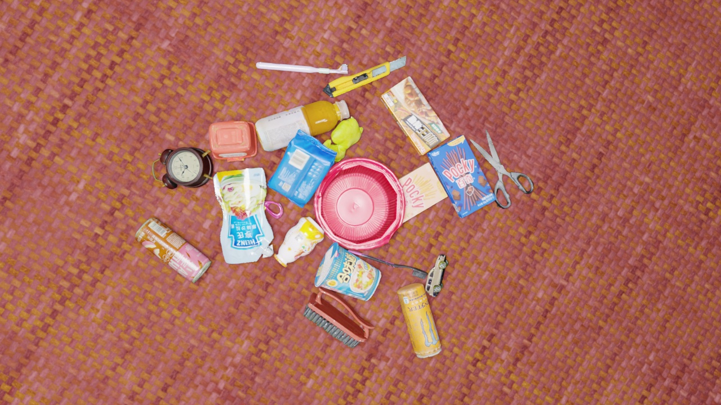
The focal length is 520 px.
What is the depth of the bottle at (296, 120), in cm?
104.5
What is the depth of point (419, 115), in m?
1.076
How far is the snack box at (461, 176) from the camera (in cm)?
109.9
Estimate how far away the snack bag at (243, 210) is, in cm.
104.4
